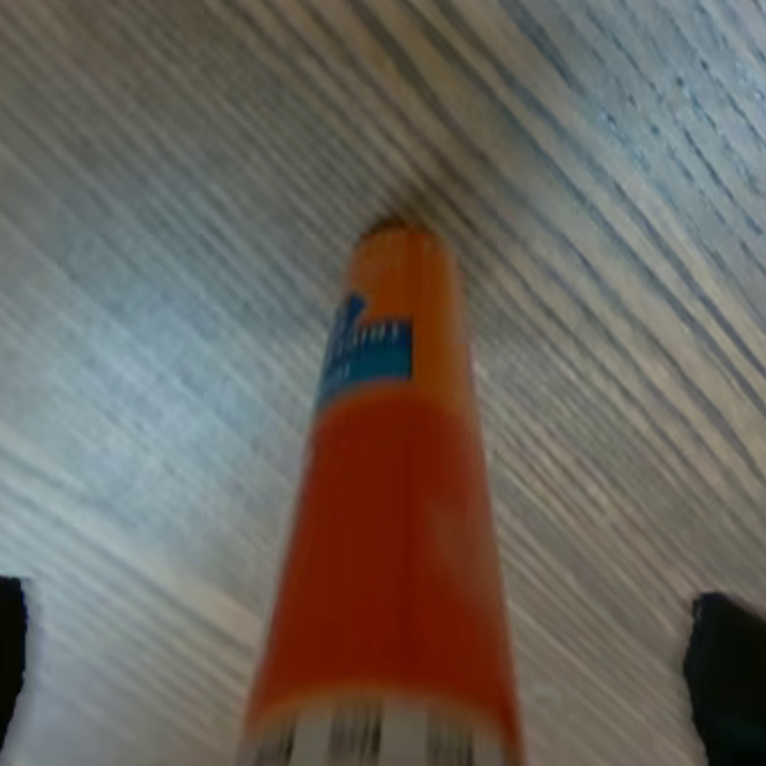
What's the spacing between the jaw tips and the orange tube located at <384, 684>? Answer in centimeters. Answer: Distance is 3.0 cm.
